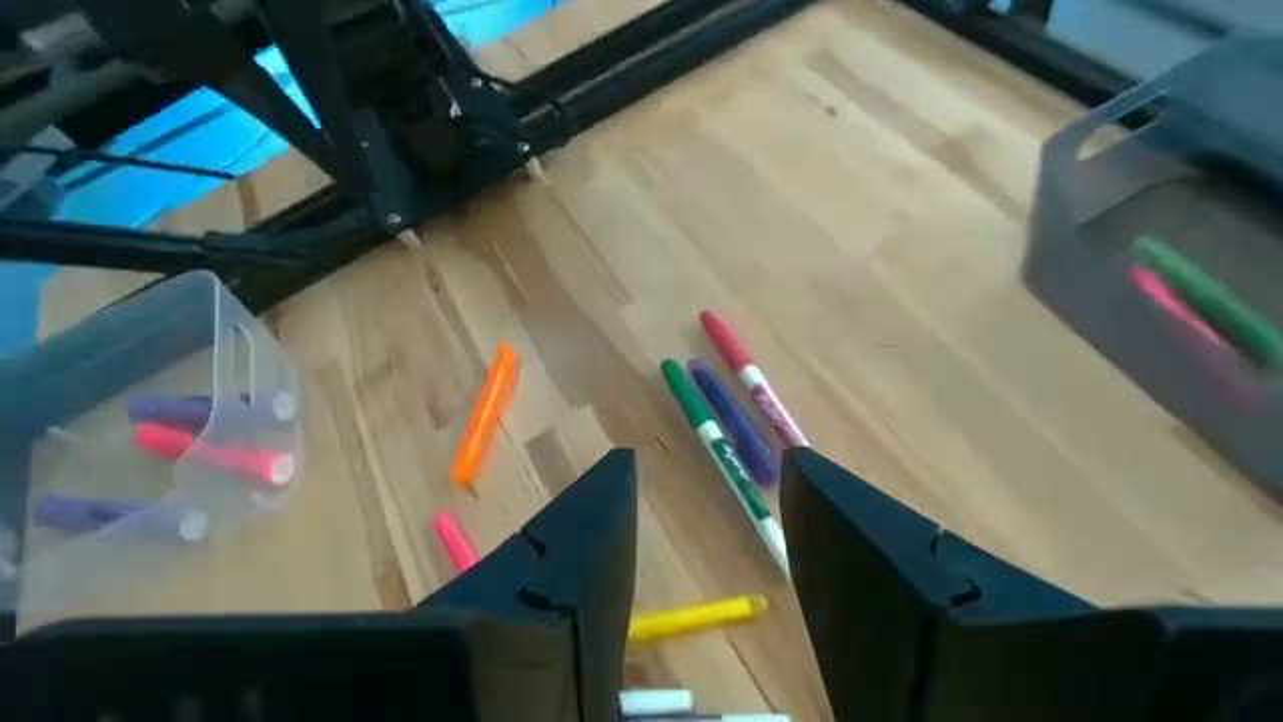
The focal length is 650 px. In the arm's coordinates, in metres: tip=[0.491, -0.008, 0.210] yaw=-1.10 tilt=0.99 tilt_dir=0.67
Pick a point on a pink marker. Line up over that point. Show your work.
Pink marker: at (718, 331)
Spot straight below the gripper: (819, 673)
Error right in the image: about -0.031 m
Error up in the image: about 0.179 m
Image right, in the arm's axes = (cos(yaw), sin(yaw)) = (cos(-1.10), sin(-1.10)) = (0.454, -0.891)
Image up, in the arm's axes = (-sin(yaw), cos(yaw)) = (0.891, 0.454)
Move = error right * image right + error up * image up = -0.031 * (0.454, -0.891) + 0.179 * (0.891, 0.454) = (0.145, 0.109) m
New position = tip + move = (0.491, -0.008) + (0.145, 0.109) = (0.636, 0.101) m
Length of the move = sqrt(0.145^2 + 0.109^2) = 0.181 m
Already lined up (within 0.02 m)? 0.181 >= 0.02, so no
